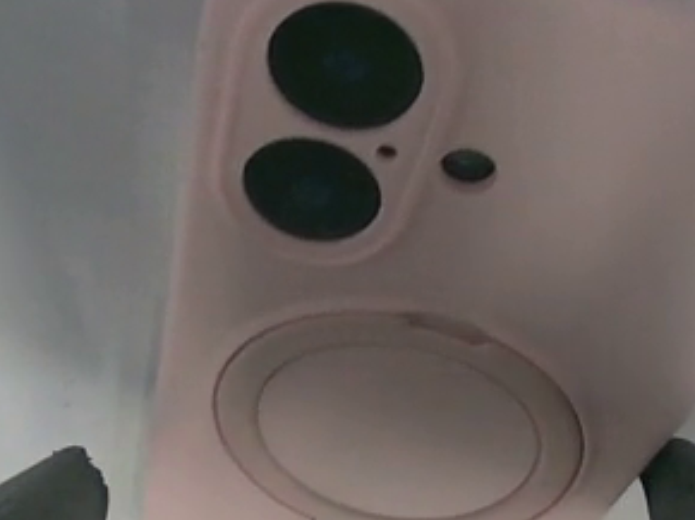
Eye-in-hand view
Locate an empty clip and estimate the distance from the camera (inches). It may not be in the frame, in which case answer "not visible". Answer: not visible
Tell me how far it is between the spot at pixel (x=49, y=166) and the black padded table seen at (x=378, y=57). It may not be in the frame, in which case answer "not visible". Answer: not visible
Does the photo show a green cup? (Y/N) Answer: N.
